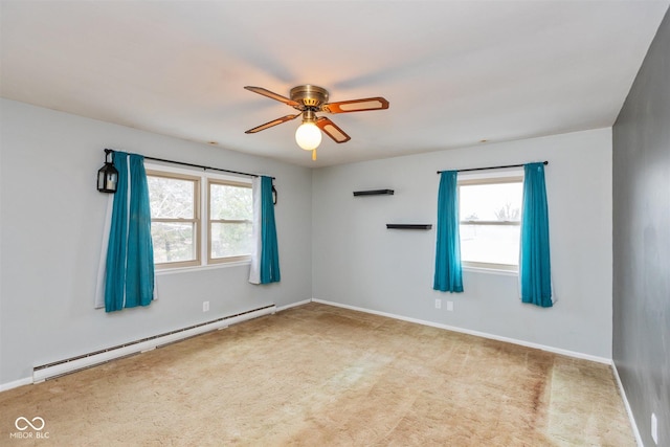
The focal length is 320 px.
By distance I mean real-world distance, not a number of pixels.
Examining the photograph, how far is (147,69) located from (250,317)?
3627mm

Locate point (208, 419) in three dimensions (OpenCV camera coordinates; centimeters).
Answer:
(-95, 148, 243)

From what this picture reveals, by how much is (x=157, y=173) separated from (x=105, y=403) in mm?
2461

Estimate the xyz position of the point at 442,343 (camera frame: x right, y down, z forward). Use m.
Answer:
(1.33, 1.49, 3.97)

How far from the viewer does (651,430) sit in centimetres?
188

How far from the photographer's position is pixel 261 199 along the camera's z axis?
4.95 meters

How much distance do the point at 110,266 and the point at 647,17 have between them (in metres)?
4.53

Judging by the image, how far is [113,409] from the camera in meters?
2.53

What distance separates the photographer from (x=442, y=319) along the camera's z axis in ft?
15.1

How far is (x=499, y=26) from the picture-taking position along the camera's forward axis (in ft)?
5.68

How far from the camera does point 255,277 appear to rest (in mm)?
4883

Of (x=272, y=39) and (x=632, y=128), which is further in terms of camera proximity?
(x=632, y=128)

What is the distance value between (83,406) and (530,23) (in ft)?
13.3

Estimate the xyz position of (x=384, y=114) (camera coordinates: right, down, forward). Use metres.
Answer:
(0.48, -1.05, 3.11)

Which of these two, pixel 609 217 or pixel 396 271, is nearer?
pixel 609 217

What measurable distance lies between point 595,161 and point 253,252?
4476 millimetres

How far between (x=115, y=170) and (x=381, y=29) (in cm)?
310

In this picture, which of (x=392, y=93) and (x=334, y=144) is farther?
(x=334, y=144)

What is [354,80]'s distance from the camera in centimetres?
236

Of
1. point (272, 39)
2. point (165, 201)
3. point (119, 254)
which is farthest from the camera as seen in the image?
point (165, 201)

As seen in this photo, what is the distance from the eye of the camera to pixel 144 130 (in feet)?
12.2

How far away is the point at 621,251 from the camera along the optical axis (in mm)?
2932

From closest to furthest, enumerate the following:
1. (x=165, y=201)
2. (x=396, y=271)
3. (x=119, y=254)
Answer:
(x=119, y=254), (x=165, y=201), (x=396, y=271)
